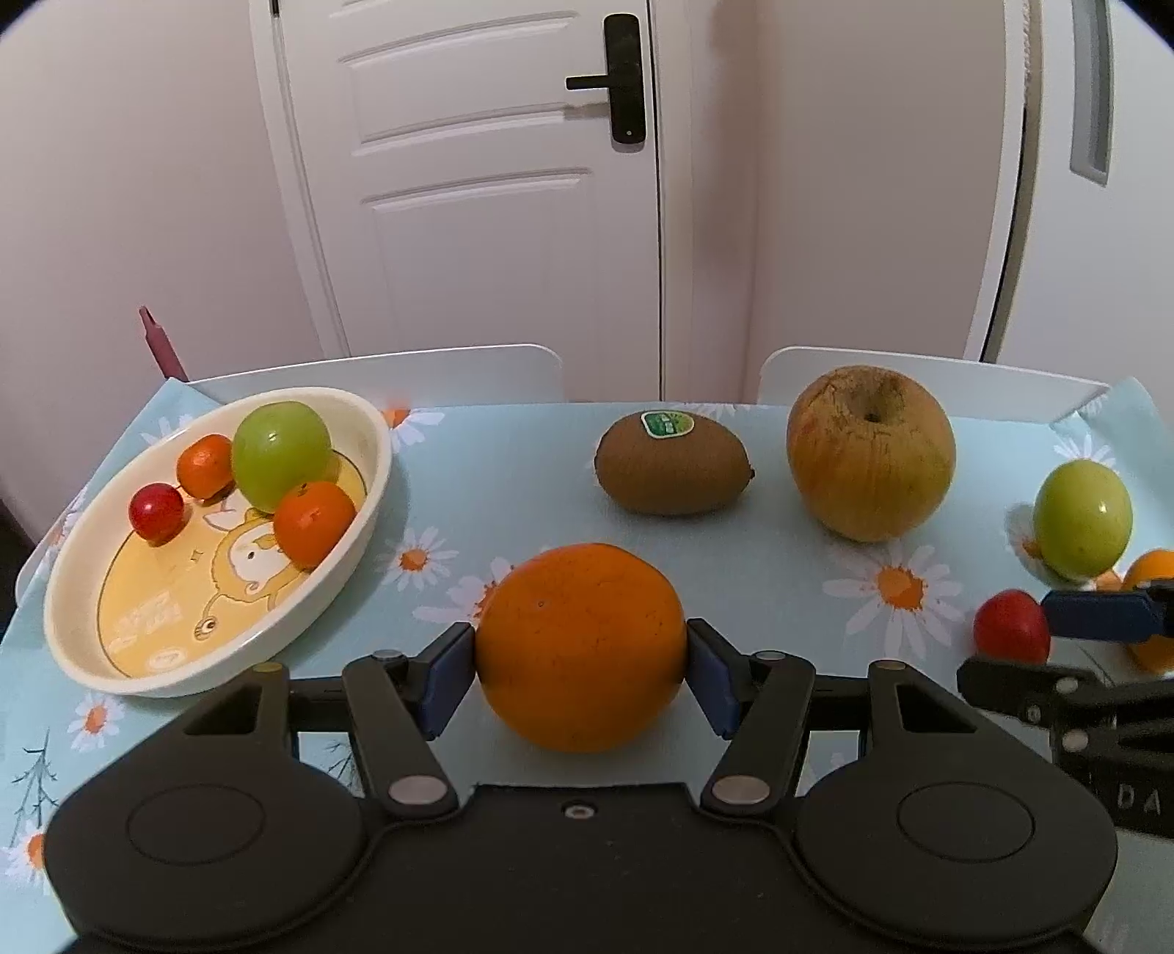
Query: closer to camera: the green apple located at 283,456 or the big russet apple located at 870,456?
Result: It looks like the big russet apple is nearer.
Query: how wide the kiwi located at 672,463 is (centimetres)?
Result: I'd put it at 4.4 cm.
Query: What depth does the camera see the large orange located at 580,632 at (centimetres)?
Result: I'd estimate 12.6 cm.
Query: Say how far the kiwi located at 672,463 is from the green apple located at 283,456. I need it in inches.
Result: Around 6.7 in, point to point.
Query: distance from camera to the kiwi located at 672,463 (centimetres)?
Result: Its depth is about 21.0 cm.
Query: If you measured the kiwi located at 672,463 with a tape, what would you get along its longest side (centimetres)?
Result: Around 6.5 cm long.
